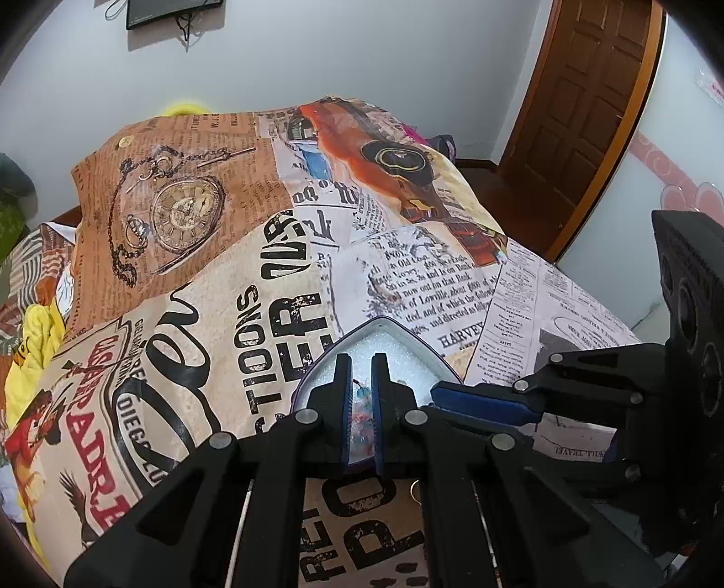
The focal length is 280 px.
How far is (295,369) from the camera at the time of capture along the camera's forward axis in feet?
0.597

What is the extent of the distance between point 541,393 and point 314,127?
0.637 metres

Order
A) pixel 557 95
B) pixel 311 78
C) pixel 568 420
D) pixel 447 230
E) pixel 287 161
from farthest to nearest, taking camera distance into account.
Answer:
pixel 557 95, pixel 311 78, pixel 287 161, pixel 447 230, pixel 568 420

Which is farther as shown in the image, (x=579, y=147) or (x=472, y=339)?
(x=579, y=147)

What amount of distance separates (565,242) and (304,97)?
4.401ft

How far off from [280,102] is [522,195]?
1693 millimetres

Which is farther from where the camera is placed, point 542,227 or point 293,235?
point 542,227

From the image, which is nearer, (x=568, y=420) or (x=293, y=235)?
(x=568, y=420)

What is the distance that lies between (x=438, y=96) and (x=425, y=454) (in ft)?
5.764

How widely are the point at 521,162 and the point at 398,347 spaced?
2.063 meters

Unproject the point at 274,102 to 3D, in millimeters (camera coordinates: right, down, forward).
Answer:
(-391, -854, 998)

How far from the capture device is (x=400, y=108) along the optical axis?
1283mm

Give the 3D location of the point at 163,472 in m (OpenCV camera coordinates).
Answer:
(-0.132, 0.119, 0.123)

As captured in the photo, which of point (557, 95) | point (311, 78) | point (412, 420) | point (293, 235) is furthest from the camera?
point (557, 95)

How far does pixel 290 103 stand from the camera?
1.036 metres

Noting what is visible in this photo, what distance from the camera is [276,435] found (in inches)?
2.77

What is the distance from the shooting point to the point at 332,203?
1.049 feet

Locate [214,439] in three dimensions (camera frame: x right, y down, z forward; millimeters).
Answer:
(-42, 42, 65)

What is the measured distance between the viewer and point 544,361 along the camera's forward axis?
0.193m

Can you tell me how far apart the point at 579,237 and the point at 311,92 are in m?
1.362

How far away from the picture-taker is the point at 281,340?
18.8 centimetres

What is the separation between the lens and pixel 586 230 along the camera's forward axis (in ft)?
2.910

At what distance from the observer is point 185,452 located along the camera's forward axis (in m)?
0.140
